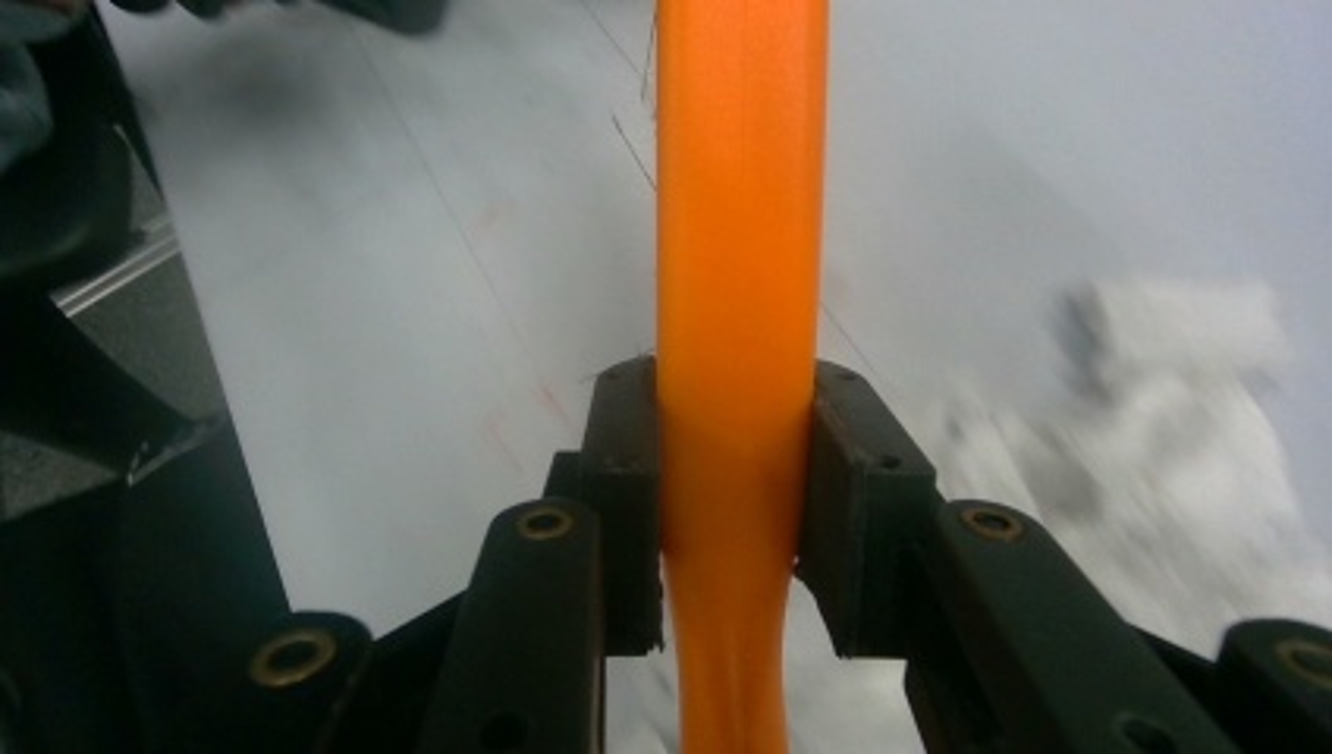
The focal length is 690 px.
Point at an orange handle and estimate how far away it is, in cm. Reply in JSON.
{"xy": [742, 76], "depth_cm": 8.1}
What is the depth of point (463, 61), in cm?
29.0
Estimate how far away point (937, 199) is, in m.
0.23
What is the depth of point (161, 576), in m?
0.32
